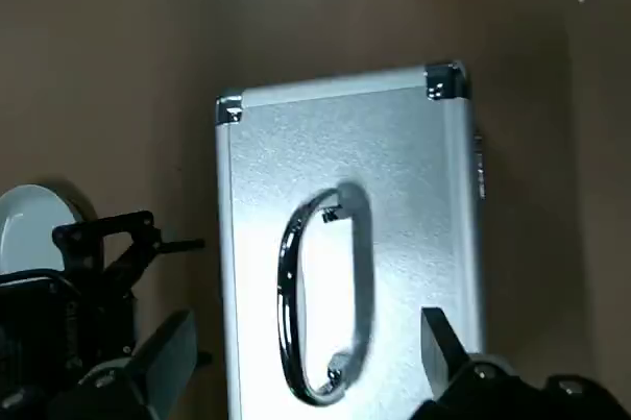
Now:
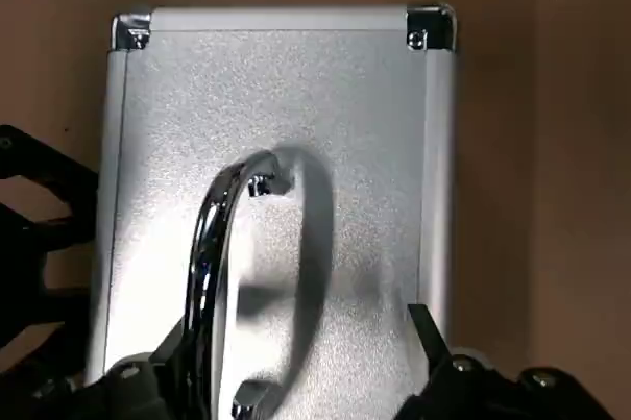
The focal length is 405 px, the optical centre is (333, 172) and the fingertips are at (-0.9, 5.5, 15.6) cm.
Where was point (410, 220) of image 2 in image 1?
[443, 230]
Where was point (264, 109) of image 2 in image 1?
[328, 157]
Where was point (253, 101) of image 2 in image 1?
[319, 151]
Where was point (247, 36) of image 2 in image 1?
[310, 104]
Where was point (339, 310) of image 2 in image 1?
[396, 299]
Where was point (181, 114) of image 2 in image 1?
[270, 165]
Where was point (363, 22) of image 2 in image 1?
[393, 83]
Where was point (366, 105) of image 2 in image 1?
[402, 147]
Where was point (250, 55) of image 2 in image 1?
[314, 118]
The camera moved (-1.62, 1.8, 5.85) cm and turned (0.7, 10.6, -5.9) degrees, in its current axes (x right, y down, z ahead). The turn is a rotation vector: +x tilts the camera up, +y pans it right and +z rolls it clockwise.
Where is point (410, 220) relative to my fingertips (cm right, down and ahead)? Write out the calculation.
Same point in image 1: (443, 230)
Lens distortion: small
With the camera's turn undone = (443, 230) rotated by (-0.7, -10.6, 5.9) degrees = (359, 240)
Parallax in x = 359 - 410 = -51 px
Pixels from centre = 359 - 333 = 26 px
Depth = (focal length × move right - pixels from centre × move ahead) / parallax = (405 × (-1.62) - 26 × 5.85) / (-51) = (-656.1 - 152.1) / (-51) = -808.2 / (-51) = 15.8 cm
Right of the camera = (x - centre x) × depth / focal length = (410 - 333) × 15.8 / 405 = 3.0 cm
Down from the camera = (y - centre y) × depth / focal length = (220 - 172) × 15.8 / 405 = 1.9 cm
From the fingertips = (right, down, depth) - fingertips = (3.0, 1.9, 15.8) - (-0.9, 5.5, 15.6) = (3.9, -3.6, 0.2) cm
If I closed now, would that point be between the fingertips? no
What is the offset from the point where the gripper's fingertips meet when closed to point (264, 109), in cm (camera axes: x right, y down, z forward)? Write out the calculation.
Same point in image 1: (328, 157)
Lens distortion: small
With the camera's turn undone = (328, 157) rotated by (-0.7, -10.6, 5.9) degrees = (254, 157)
Parallax in y = 157 - 109 = 48 px
Pixels from centre = 157 - 172 = -15 px
Depth = (focal length × move down - pixels from centre × move ahead) / parallax = (405 × 1.8 - (-15) × 5.85) / 48 = (729 - (-87.75)) / 48 = 816.75 / 48 = 17.0 cm
Right of the camera = (x - centre x) × depth / focal length = (264 - 333) × 17.0 / 405 = -2.9 cm
Down from the camera = (y - centre y) × depth / focal length = (109 - 172) × 17.0 / 405 = -2.6 cm
From the fingertips = (right, down, depth) - fingertips = (-2.9, -2.6, 17.0) - (-0.9, 5.5, 15.6) = (-2.0, -8.1, 1.4) cm
If I closed now, would that point be between the fingertips? no
